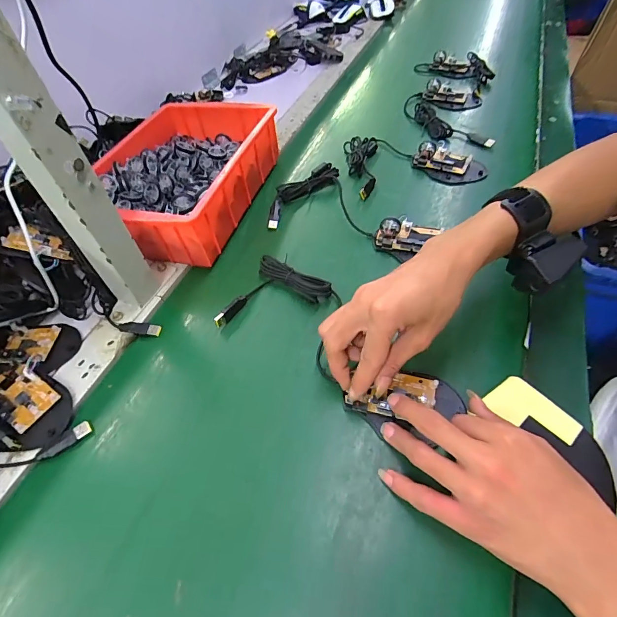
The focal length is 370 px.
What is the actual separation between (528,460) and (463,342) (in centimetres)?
20.1

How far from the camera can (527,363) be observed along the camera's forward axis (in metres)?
0.365

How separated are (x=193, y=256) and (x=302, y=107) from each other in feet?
1.523

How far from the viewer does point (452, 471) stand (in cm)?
26.2

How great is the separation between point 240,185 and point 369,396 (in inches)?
13.46

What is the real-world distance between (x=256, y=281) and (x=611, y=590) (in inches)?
15.72

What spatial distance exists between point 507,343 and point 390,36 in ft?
3.437

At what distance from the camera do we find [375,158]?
61.3 centimetres

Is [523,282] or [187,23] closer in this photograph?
[523,282]

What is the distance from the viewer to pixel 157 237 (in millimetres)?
459

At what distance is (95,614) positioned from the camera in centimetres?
26.3

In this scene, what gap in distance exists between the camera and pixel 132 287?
42.6cm

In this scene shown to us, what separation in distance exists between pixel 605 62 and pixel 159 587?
3.381ft

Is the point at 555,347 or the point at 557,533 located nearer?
the point at 557,533

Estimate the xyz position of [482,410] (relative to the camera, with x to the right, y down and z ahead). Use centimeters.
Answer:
(14.0, 8.2, 30.2)

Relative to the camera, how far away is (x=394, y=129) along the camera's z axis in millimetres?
656

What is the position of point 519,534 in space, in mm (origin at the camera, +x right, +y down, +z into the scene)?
(130, 139, 230)

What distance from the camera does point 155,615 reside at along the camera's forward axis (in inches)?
10.31

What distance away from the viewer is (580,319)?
0.374 meters

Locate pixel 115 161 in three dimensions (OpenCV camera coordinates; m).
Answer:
(-0.269, -0.204, 0.522)

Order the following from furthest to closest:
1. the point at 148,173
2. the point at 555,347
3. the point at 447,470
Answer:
the point at 148,173 → the point at 555,347 → the point at 447,470

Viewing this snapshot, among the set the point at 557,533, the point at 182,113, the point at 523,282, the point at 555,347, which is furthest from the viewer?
the point at 182,113
